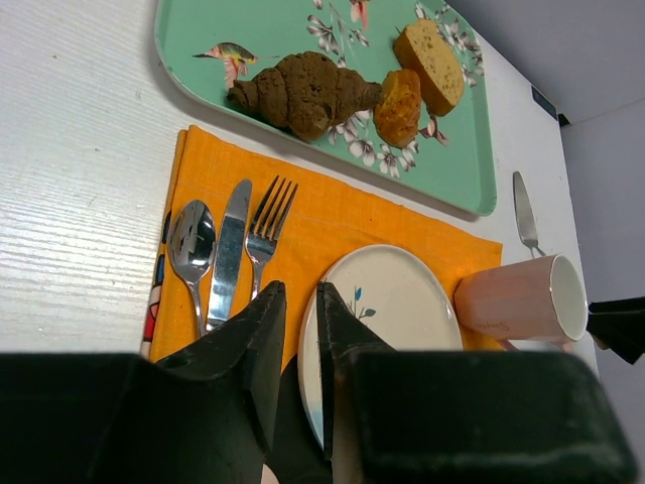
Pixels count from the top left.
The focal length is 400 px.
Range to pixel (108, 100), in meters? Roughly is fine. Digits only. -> 0.26
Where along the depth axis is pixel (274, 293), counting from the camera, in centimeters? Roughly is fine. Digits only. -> 13
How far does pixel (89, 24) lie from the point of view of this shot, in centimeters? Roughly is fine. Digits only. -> 26
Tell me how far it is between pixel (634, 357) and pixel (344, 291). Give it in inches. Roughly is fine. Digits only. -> 16
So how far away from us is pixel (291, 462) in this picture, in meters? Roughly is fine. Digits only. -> 0.28
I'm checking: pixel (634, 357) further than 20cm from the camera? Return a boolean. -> true
